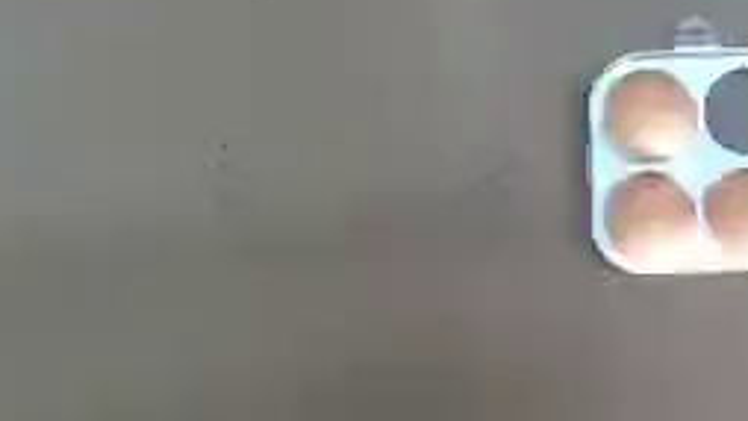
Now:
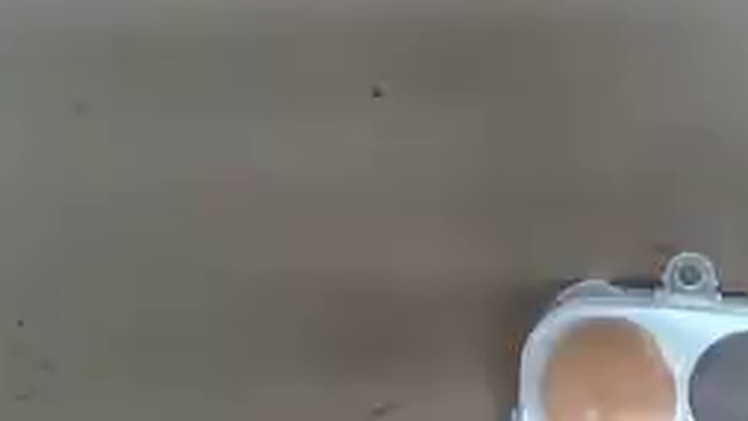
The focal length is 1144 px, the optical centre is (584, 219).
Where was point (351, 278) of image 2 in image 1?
[459, 84]
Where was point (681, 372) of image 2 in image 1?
[698, 102]
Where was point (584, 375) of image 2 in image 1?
[633, 101]
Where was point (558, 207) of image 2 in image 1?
[597, 14]
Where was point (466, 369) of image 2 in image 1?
[547, 138]
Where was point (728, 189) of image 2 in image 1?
out of view
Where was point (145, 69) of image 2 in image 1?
out of view
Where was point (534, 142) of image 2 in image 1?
out of view
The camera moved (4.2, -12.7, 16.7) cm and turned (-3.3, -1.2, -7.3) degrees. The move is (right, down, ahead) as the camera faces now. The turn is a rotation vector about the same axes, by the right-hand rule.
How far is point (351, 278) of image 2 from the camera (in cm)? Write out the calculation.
Same point in image 1: (459, 84)
Lens distortion: small
With the camera's turn undone = (459, 84) rotated by (3.3, 1.2, 7.3) degrees = (505, 4)
Parallax in y = 4 - 278 = -274 px
Pixels from centre = 4 - 219 = -215 px
Depth = (focal length * move down - pixels from centre * move ahead) / parallax = (1144 * (-12.7) - (-215) * 16.7) / (-274) = (-14528.8 - (-3590.5)) / (-274) = -10938.3 / (-274) = 39.9 cm
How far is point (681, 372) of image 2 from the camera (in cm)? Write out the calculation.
Same point in image 1: (698, 102)
Lens distortion: small
With the camera's turn undone = (698, 102) rotated by (3.3, 1.2, 7.3) degrees = (741, 52)
Parallax in y = 52 - 372 = -320 px
Pixels from centre = 52 - 219 = -167 px
Depth = (focal length * move down - pixels from centre * move ahead) / parallax = (1144 * (-12.7) - (-167) * 16.7) / (-320) = (-14528.8 - (-2788.9)) / (-320) = -11739.9 / (-320) = 36.7 cm
